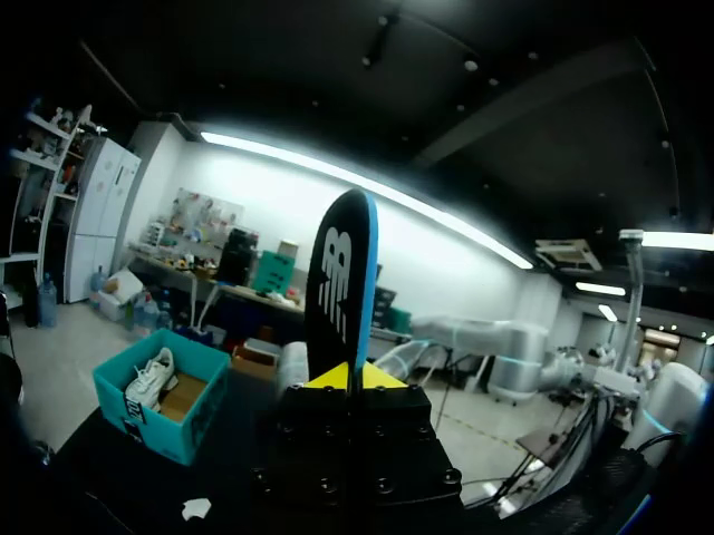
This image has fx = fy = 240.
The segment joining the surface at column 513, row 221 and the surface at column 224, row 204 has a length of 4894 mm.
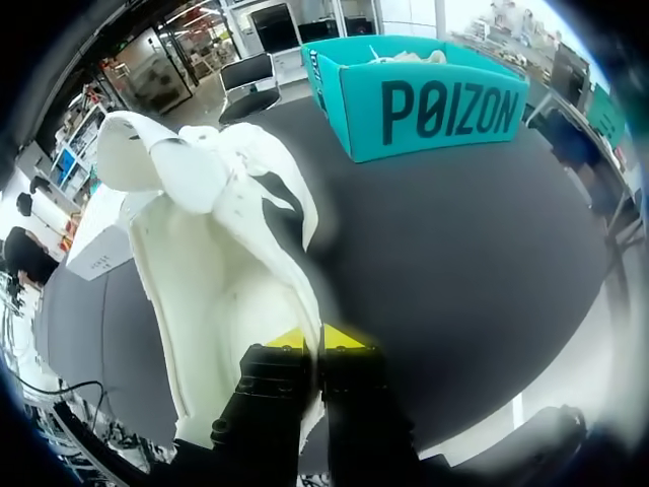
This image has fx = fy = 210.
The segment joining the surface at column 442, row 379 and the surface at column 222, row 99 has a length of 3908 mm.
